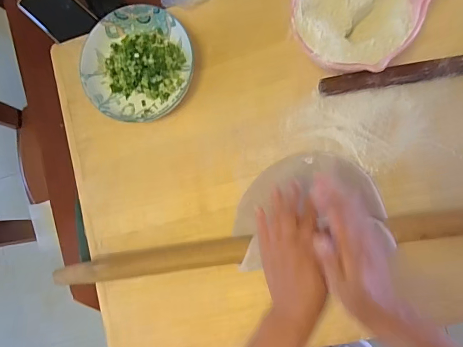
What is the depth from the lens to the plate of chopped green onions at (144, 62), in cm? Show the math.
Opposite edges: (136, 4), (136, 122)
Physical size across the view ≈ 18.3 cm
Apparent size = 122 - 4 = 118 px
Focal length ≈ 340 px
Distance from the camera = focal length · physical size / apparent size = 340 · 18.3 / 118 = 52.7 cm
